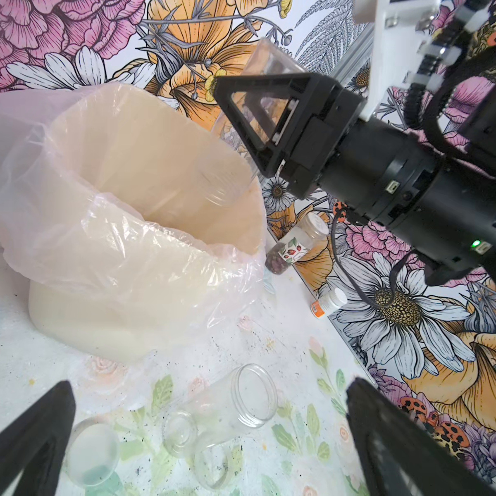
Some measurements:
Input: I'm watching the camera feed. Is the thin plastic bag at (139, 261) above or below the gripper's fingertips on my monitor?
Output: Above
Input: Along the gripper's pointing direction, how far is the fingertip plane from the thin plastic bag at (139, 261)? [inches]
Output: 4.6 inches
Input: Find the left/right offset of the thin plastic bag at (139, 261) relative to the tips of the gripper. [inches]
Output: Left 2.2 inches
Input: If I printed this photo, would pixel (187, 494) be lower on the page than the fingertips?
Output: Yes
